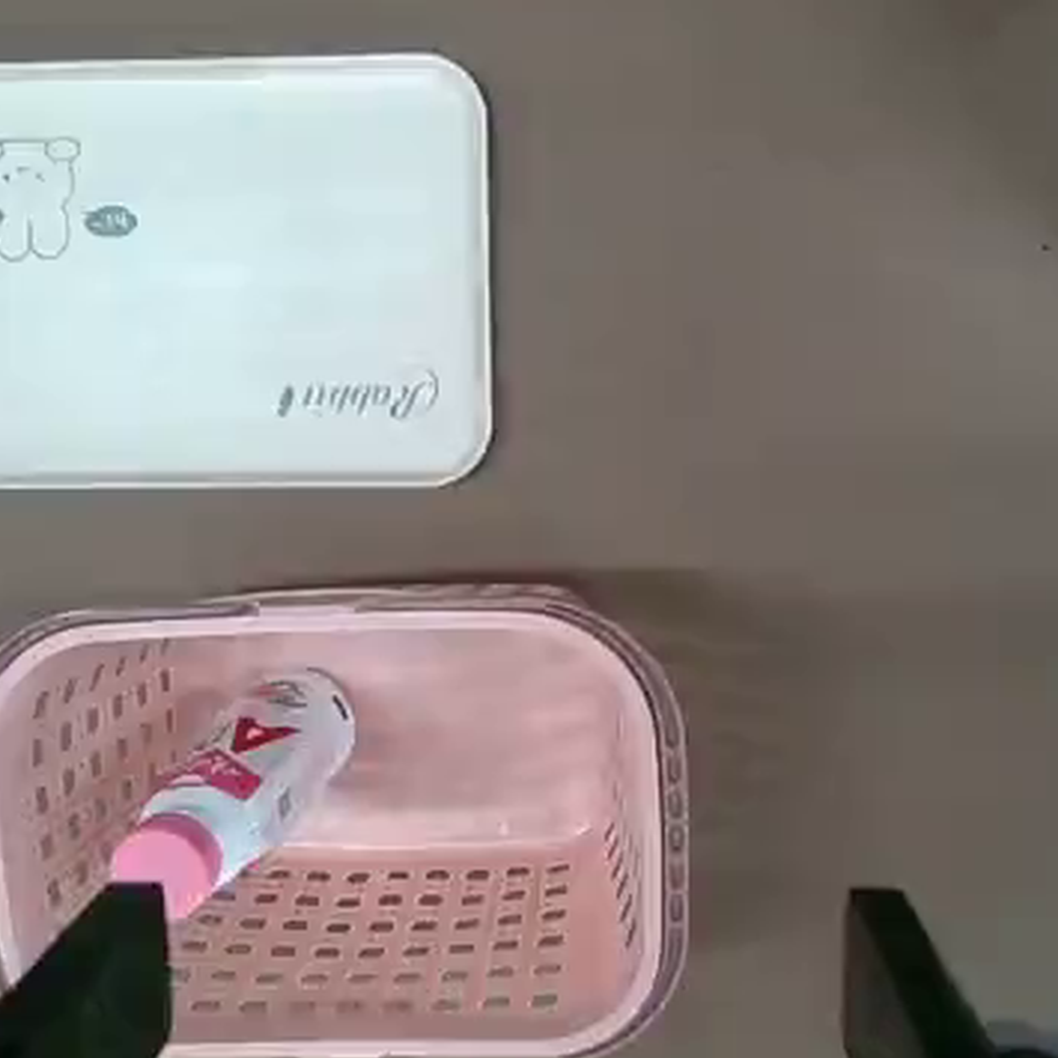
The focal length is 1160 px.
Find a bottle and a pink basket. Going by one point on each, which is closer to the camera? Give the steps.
Bottle: pixel (227, 809), depth ≈ 47.7 cm
Pink basket: pixel (481, 892), depth ≈ 60.7 cm
Depths: 47.7 < 60.7
Answer: bottle
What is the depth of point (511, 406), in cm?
61.6
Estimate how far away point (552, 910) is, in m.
0.59
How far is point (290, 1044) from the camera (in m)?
0.49
